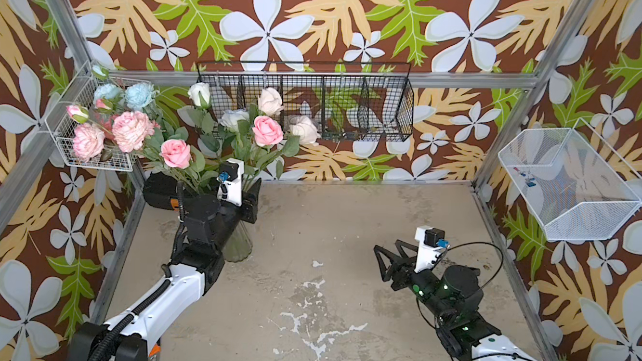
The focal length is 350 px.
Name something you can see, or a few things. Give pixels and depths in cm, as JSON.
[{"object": "white mesh basket", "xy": [575, 189], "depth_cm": 83.4}, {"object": "small pink bud", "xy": [78, 113], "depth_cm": 58.3}, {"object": "bluish white rose", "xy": [229, 118], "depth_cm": 81.4}, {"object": "white wire basket", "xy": [99, 122], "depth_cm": 63.2}]
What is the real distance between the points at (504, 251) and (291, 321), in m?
0.73
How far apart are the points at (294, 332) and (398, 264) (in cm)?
34.9
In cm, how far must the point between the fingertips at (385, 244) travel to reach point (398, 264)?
9.9
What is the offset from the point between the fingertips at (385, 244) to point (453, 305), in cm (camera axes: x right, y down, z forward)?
7.9, 9.8, -16.7
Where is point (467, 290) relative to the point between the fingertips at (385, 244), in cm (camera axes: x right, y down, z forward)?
8.8, 6.4, -19.8
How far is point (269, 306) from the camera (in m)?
0.95
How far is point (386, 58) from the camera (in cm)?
92.3
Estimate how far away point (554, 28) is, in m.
0.87
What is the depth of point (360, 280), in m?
0.99
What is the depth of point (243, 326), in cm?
91.1
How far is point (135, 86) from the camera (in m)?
0.74
